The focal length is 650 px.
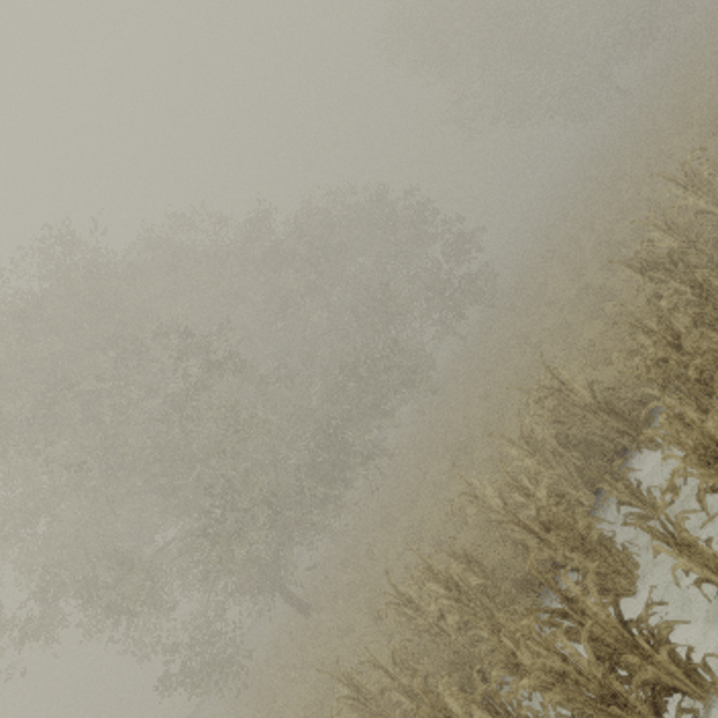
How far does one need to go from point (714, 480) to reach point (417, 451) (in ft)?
67.9

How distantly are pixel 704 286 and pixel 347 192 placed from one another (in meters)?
26.1

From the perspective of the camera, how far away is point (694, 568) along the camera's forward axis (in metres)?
6.46

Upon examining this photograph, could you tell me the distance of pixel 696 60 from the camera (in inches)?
1146

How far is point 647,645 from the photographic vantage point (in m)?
5.98

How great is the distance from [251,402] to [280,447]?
238cm

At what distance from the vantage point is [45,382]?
59.1 feet

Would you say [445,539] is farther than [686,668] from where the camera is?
Yes

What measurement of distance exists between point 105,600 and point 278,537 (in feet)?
21.1

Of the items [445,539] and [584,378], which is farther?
[445,539]

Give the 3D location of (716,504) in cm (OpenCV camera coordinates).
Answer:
(412, 169, 842)

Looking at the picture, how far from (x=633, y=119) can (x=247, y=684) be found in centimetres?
3322

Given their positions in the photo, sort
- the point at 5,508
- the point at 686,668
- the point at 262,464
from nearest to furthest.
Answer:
the point at 686,668 → the point at 5,508 → the point at 262,464

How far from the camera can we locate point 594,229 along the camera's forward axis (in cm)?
2556

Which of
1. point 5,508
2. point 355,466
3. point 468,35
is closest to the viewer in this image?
point 5,508

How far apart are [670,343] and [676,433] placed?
155cm

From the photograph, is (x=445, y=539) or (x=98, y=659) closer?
(x=445, y=539)

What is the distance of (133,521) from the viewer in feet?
86.1

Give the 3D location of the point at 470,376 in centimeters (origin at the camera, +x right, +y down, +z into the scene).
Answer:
(439, 65, 2807)

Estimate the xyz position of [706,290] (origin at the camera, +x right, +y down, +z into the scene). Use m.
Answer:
(4.55, -0.94, 9.43)

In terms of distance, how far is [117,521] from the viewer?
2499 cm

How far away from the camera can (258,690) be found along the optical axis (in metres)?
22.8
